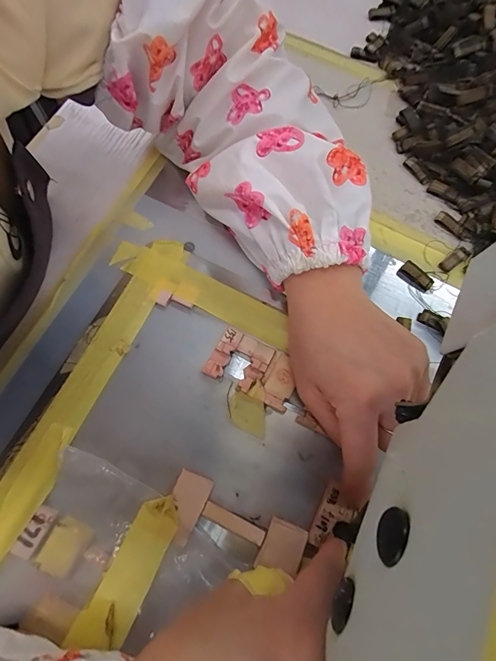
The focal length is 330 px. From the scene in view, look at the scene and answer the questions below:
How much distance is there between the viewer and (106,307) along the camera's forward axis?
23.5cm

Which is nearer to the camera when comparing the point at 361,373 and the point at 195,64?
the point at 361,373

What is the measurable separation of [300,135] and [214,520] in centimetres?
22.3

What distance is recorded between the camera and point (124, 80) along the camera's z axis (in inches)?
7.48

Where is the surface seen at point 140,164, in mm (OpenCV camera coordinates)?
(-91, -140, 282)

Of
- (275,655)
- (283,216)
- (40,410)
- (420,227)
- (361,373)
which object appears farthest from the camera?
(420,227)

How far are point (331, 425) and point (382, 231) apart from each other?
0.163 metres

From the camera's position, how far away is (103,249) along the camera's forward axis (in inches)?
9.85

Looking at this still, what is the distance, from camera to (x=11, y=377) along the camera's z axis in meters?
0.219

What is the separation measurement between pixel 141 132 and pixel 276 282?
7.33 inches

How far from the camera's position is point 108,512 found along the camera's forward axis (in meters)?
0.199

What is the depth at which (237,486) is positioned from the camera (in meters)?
0.204

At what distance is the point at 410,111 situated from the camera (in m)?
0.293

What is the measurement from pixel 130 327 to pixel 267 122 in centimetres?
15.6

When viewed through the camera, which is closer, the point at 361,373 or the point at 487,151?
the point at 361,373

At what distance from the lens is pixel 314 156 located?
18.6cm

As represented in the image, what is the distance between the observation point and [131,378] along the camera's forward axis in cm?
22.3

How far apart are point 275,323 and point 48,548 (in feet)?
0.613

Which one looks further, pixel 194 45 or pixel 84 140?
pixel 84 140

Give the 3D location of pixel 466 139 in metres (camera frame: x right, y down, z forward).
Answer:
(0.176, -0.154, 0.269)

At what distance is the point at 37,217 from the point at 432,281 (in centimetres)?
27.3

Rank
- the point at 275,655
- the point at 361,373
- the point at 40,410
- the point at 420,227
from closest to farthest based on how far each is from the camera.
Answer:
the point at 275,655 → the point at 361,373 → the point at 40,410 → the point at 420,227

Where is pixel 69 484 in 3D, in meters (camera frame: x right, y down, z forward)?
(-0.106, 0.092, 0.199)
